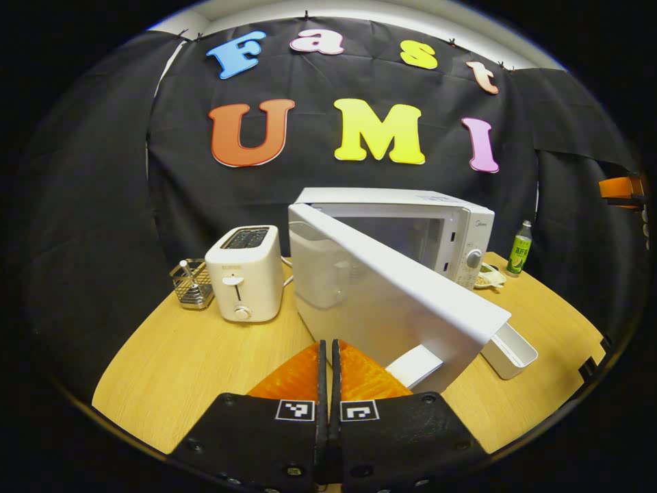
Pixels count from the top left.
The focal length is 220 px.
- The spot at (341, 392) or the spot at (195, 117), farther from camera?
= spot at (195, 117)
- For this image, determine the depth of the spot at (293, 322). (Unit: cm)
= 40.2
- More than 100 cm between the camera and the spot at (376, 151)?
= No.
- Please identify which of the spot at (477, 380) and the spot at (199, 268) is nearest the camera.
= spot at (477, 380)
- Distance of the spot at (477, 380) relative to the spot at (199, 268) in cm?
= 60.1
- What is the Euclidean distance between the spot at (252, 311) and the spot at (376, 151) in cm?
= 70.7
